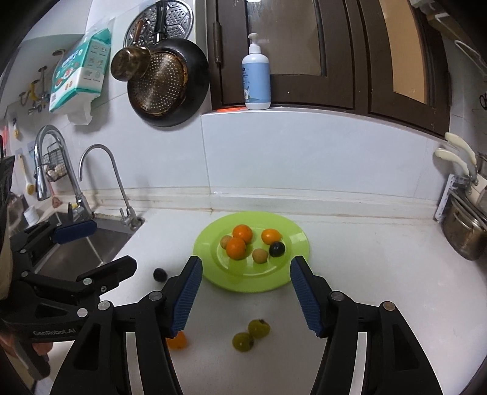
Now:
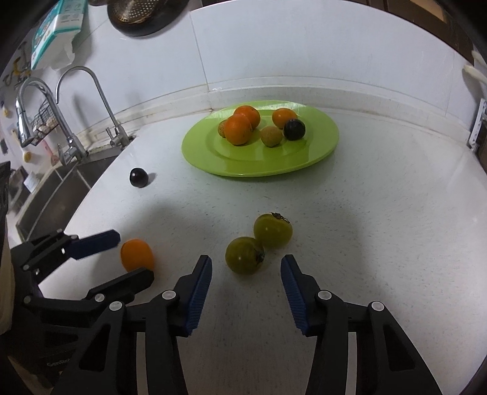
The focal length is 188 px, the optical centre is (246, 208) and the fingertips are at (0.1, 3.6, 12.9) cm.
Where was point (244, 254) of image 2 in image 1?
[243, 341]
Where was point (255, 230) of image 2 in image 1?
[249, 329]
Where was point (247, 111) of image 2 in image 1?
[244, 231]
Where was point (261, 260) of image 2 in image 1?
[252, 345]
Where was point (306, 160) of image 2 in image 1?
[284, 280]
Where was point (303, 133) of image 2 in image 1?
[284, 252]
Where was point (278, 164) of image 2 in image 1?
[264, 280]
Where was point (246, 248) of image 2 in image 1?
[244, 339]
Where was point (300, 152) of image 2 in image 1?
[280, 271]
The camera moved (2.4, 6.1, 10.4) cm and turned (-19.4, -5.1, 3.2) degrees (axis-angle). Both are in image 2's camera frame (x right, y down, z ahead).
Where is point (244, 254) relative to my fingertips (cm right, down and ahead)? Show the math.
Same point in image 1: (243, 341)
Lens distortion: significant, but it mostly cancels in the depth
With the camera's turn undone = (243, 341) rotated by (19.4, 5.1, -3.2) degrees = (264, 261)
Shift in x = 264 - 244 = 20 px
Pixels from centre = 264 - 246 = 18 px
Depth = (focal length · move right - pixels from centre · move ahead) / shift = (188 · 2.4 - 18 · 10.4) / 20 = (451.2 - 187.2) / 20 = 264 / 20 = 13.2 cm
Right of the camera = (x - centre x) · depth / focal length = (244 - 246) · 13.2 / 188 = -0.1 cm
Down from the camera = (y - centre y) · depth / focal length = (254 - 208) · 13.2 / 188 = 3.2 cm
From the fingertips = (right, down, depth) - fingertips = (-0.1, 3.2, 13.2) - (0.1, 3.6, 12.9) = (-0.2, -0.4, 0.3) cm
Is that point where the fingertips would close? yes
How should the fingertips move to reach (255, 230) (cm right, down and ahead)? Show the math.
Same point in image 1: (249, 329)
Lens distortion: too large to triangulate
Estimated depth ≈ 13.9 cm
Right of the camera = (x - centre x) · depth / focal length = (255 - 246) · 13.9 / 188 = 0.7 cm
Down from the camera = (y - centre y) · depth / focal length = (230 - 208) · 13.9 / 188 = 1.6 cm
From the fingertips = (right, down, depth) - fingertips = (0.7, 1.6, 13.9) - (0.1, 3.6, 12.9) = (0.6, -2.0, 1.0) cm
Is that point where the fingertips would close? maybe
